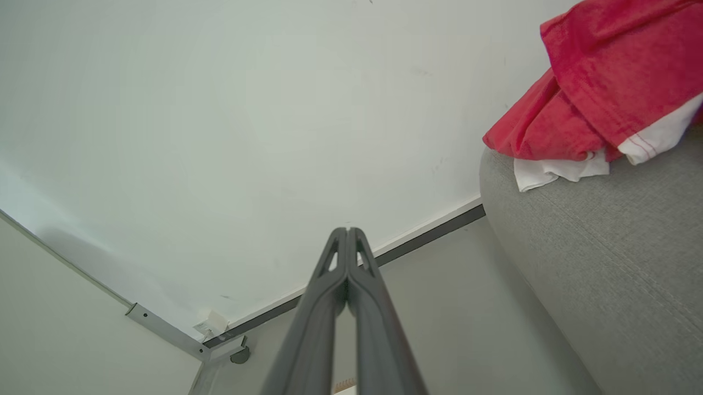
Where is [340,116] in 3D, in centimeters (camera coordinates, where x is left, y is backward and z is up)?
(2.0, -62.0, 23.6)

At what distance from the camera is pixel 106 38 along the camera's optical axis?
1.767ft

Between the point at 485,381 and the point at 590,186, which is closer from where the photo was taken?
the point at 590,186

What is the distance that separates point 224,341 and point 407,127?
1.024 metres

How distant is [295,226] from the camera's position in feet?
2.596

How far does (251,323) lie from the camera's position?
3.341 feet

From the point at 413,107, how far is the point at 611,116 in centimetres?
44.8

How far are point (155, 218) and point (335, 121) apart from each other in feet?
1.994

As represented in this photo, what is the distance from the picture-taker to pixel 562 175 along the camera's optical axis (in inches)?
10.13

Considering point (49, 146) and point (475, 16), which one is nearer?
point (475, 16)

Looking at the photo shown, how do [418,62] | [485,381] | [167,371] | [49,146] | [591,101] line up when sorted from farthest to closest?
1. [167,371]
2. [49,146]
3. [418,62]
4. [485,381]
5. [591,101]

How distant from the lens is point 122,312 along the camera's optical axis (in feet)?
2.604

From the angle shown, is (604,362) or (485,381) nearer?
(604,362)

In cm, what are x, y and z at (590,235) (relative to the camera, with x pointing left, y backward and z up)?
(-21.0, -22.6, -1.5)

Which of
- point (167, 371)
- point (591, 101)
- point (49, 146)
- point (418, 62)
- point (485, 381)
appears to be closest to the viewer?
point (591, 101)

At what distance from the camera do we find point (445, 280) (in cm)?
68.4

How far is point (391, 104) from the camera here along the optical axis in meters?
0.603

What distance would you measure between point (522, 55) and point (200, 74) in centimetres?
68.8

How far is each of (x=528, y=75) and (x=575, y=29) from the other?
1.393ft

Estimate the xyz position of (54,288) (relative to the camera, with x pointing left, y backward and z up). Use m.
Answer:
(0.786, -0.678, -0.188)

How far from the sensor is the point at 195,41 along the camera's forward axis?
21.42 inches

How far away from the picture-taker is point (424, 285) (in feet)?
2.336

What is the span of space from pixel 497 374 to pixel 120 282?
118.7 centimetres
